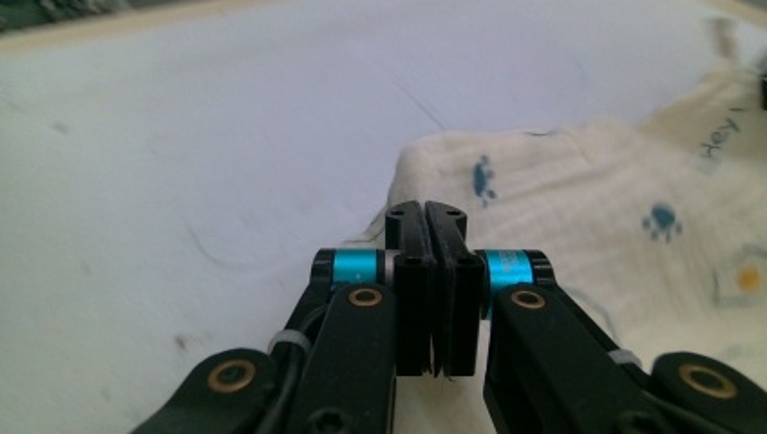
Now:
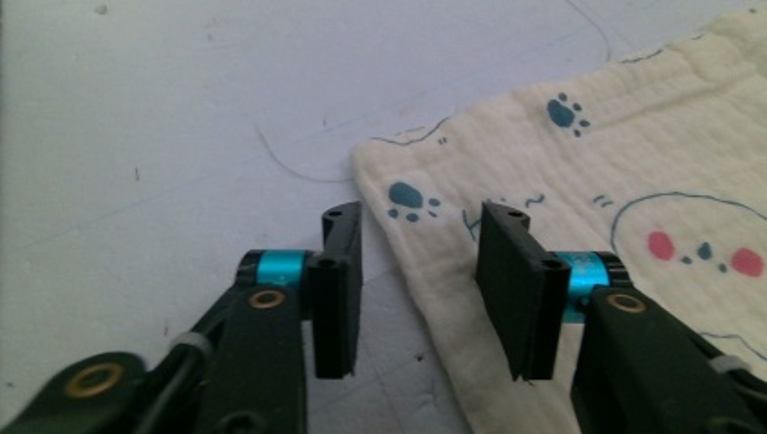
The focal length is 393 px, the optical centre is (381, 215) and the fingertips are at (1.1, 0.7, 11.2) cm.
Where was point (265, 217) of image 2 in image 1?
[193, 299]
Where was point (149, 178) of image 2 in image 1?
[96, 270]
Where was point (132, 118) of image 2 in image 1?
[83, 219]
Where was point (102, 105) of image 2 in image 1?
[55, 209]
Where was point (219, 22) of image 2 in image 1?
[160, 137]
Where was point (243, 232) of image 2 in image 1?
[174, 311]
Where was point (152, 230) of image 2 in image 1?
[97, 314]
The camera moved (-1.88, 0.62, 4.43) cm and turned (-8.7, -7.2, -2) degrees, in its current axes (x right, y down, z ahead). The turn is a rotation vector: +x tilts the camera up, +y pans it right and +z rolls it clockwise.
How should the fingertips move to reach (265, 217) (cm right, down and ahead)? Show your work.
In image 1: (193, 299)
Lens distortion: small
Corrected for the turn = (193, 299) rotated by (8.7, 7.2, 2) degrees = (252, 230)
Shift in x = 252 - 265 = -13 px
Pixels from centre = 252 - 381 = -129 px
Depth = (focal length * move right - pixels from centre * move ahead) / shift = (393 * (-1.88) - (-129) * 4.43) / (-13) = (-738.84 - (-571.47)) / (-13) = -167.37 / (-13) = 12.9 cm
Right of the camera = (x - centre x) * depth / focal length = (265 - 381) * 12.9 / 393 = -3.8 cm
Down from the camera = (y - centre y) * depth / focal length = (217 - 215) * 12.9 / 393 = 0.1 cm
From the fingertips = (right, down, depth) - fingertips = (-3.8, 0.1, 12.9) - (1.1, 0.7, 11.2) = (-4.9, -0.6, 1.7) cm
Between the fingers? no
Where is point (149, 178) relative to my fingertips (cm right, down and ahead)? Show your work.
In image 1: (96, 270)
Lens distortion: small, but the point shifts too little to triangulate reliably
Estimated depth: about 12.9 cm
Right of the camera = (x - centre x) * depth / focal length = (149 - 381) * 12.9 / 393 = -7.6 cm
Down from the camera = (y - centre y) * depth / focal length = (178 - 215) * 12.9 / 393 = -1.2 cm
From the fingertips = (right, down, depth) - fingertips = (-7.6, -1.2, 12.9) - (1.1, 0.7, 11.2) = (-8.7, -1.9, 1.7) cm
Between the fingers? no
